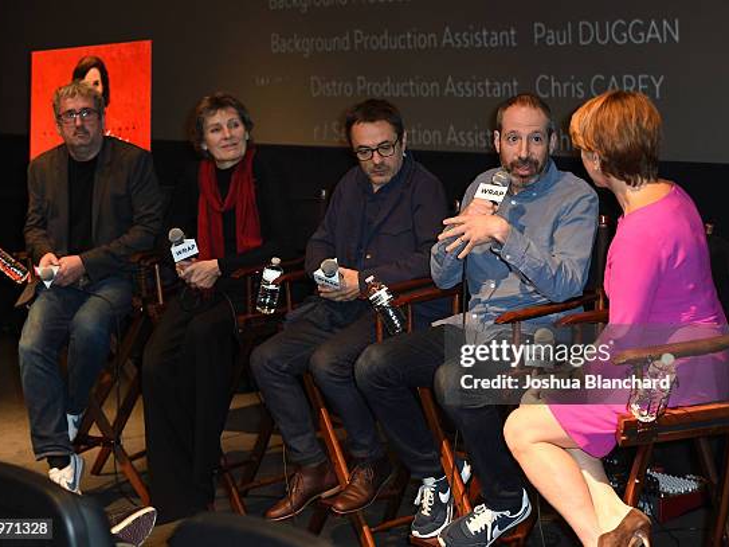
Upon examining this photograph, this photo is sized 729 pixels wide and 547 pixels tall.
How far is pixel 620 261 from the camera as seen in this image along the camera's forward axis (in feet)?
10.9

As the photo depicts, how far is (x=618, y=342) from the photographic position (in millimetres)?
3358

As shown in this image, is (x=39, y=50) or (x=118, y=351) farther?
(x=39, y=50)

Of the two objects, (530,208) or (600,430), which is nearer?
(600,430)

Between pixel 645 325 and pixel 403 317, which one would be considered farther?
pixel 403 317

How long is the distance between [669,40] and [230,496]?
7.31 ft

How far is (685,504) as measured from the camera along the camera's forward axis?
4323mm

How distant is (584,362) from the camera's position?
3.51 metres

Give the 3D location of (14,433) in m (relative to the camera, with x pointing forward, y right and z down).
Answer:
(5.71, -1.52, 0.69)

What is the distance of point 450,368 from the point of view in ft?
12.6

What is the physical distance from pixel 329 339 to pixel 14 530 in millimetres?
2511

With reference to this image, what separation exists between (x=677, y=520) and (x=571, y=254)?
1.09 metres

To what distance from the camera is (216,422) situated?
177 inches

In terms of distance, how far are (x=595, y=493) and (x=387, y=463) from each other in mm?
1023

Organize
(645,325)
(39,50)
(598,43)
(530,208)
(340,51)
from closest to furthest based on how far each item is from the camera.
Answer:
1. (645,325)
2. (530,208)
3. (598,43)
4. (340,51)
5. (39,50)

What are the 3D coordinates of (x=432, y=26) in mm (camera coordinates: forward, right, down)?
(5487, 287, -1034)

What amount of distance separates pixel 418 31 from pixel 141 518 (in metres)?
2.53

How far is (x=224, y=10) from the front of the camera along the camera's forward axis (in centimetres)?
653

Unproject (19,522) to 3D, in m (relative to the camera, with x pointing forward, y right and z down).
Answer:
(1.83, -0.48, 0.35)

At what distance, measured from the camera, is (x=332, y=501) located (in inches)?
165

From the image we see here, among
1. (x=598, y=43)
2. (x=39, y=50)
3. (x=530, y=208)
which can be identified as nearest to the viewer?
(x=530, y=208)

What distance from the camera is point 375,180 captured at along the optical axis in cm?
442

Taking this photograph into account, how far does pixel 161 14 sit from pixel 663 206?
417cm
